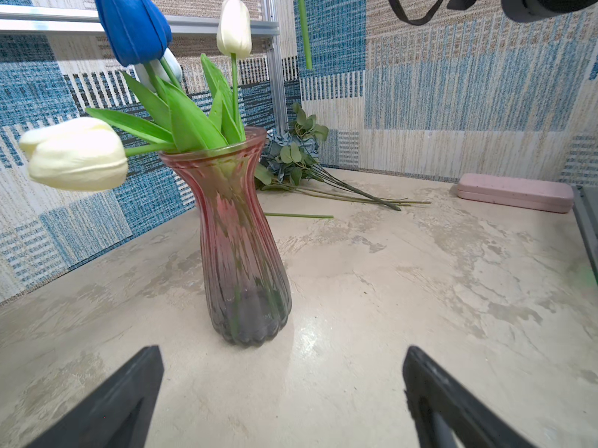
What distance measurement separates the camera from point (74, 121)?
4.72 inches

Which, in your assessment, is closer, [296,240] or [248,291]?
[248,291]

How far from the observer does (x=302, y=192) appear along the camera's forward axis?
0.657 m

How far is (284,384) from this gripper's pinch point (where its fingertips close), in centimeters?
19.3

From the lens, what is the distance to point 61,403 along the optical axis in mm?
253

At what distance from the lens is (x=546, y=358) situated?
26.8 centimetres

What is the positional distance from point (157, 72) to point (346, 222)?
1.339 feet

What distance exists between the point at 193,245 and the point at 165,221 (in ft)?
0.654

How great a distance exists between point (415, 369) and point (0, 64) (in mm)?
642

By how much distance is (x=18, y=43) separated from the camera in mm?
362

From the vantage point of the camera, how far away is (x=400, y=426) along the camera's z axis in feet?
0.741

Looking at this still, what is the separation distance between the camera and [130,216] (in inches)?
22.02

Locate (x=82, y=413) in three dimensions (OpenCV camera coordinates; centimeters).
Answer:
(-5.4, 4.4, 5.9)

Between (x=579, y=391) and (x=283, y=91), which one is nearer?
(x=579, y=391)

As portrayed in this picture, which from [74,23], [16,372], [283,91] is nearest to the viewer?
[16,372]

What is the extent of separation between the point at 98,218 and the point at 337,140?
2.211ft

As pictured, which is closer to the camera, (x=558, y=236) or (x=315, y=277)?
(x=315, y=277)

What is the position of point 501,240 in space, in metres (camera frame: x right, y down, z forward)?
(0.318, 0.024, 0.425)

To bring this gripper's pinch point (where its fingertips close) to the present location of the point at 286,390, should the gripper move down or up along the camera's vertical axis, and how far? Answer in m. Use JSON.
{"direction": "down", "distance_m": 0.106}

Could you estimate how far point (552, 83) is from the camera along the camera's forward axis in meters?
0.504

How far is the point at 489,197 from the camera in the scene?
52.4 centimetres

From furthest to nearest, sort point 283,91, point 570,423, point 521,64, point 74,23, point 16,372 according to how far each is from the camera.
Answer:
1. point 283,91
2. point 521,64
3. point 74,23
4. point 16,372
5. point 570,423

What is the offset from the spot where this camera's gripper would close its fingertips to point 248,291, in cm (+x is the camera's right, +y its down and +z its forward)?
(-4.6, 1.8, 16.7)

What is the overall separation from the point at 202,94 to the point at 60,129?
61.4cm

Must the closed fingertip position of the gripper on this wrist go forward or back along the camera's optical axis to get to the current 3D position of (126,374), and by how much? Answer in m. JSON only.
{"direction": "back", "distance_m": 0.022}

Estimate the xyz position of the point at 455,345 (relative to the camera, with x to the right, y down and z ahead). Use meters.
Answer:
(0.164, 0.120, 0.283)

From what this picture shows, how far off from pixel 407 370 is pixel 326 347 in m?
0.205
